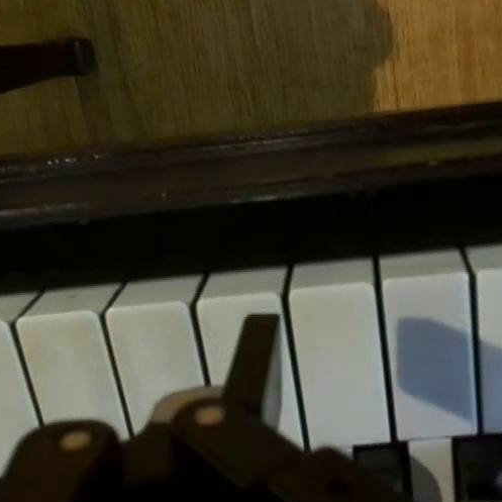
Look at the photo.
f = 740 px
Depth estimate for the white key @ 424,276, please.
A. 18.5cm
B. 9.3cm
A
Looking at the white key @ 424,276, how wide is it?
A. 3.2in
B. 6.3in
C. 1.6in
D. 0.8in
D
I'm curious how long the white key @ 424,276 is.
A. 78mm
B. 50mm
B
